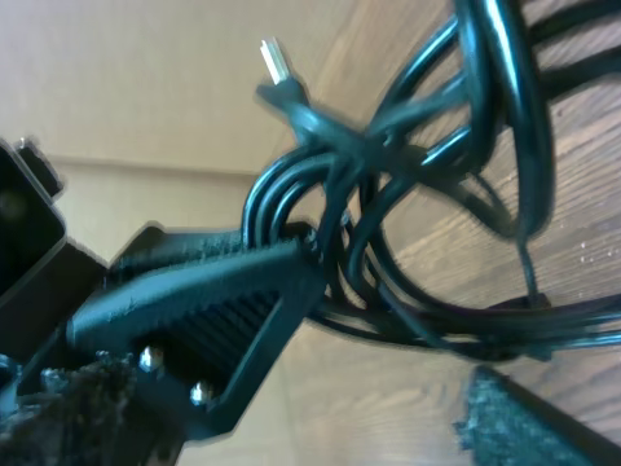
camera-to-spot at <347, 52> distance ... 64.6 centimeters
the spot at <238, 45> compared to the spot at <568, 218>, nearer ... The spot at <568, 218>
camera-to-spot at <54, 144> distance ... 82.4 centimeters
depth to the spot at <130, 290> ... 12.8 centimeters
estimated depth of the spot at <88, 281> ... 16.2 centimeters
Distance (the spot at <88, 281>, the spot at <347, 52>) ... 58.6 centimeters
